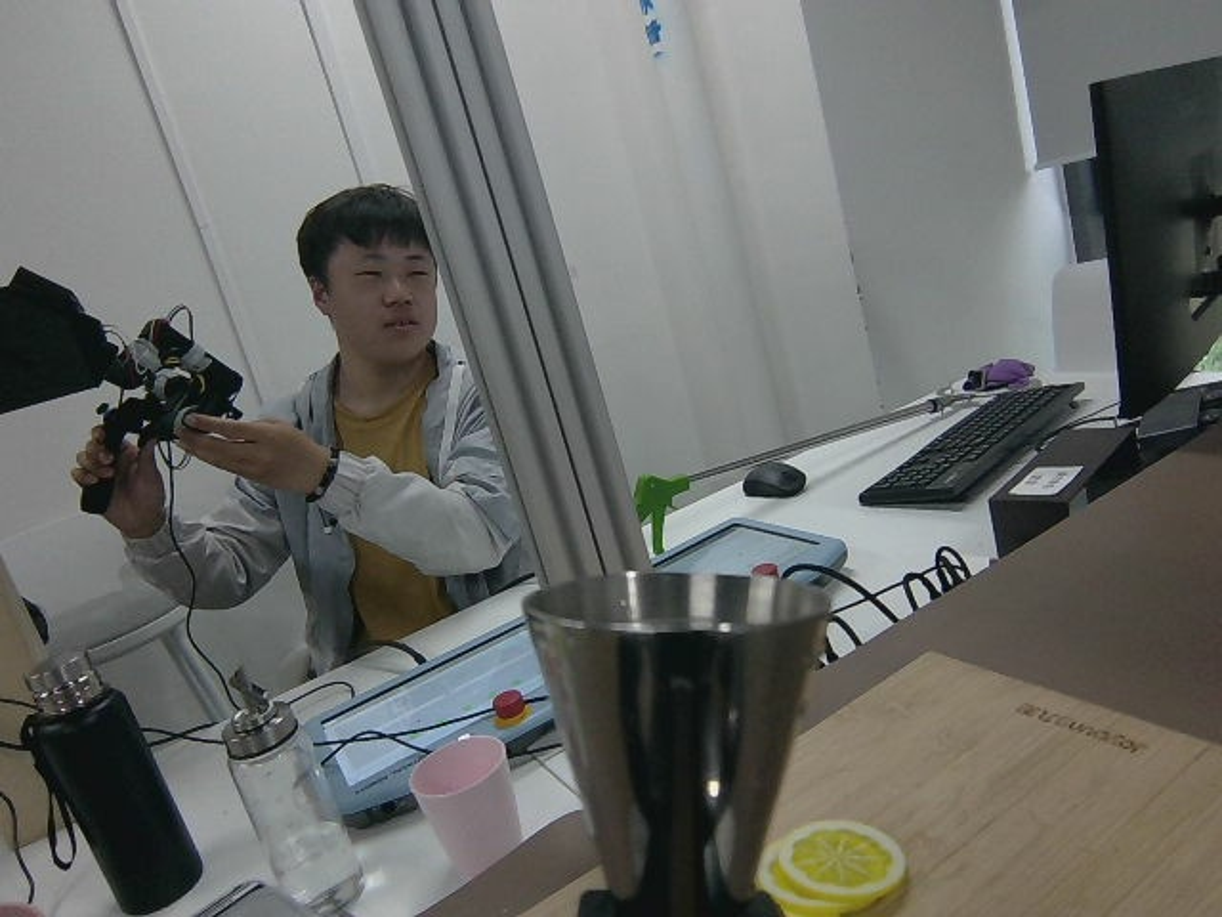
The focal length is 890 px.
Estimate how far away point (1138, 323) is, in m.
0.860
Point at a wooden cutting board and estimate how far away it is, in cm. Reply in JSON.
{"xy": [1028, 801], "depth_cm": 43.1}
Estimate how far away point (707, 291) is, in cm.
260.6
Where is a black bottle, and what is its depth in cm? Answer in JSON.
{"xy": [96, 763], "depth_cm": 70.8}
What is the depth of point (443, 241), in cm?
45.3
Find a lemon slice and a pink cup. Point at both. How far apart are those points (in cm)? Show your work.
Lemon slice: at (846, 864), depth ~ 40.9 cm
Pink cup: at (461, 782), depth ~ 70.1 cm
Gap in the image plane ~ 23.7 cm
Depth gap = 70.1 - 40.9 = 29.2 cm
Straight-line distance = sqrt(gap in the image plane**2 + depth gap**2) = sqrt(23.7**2 + 29.2**2) = 37.6 cm
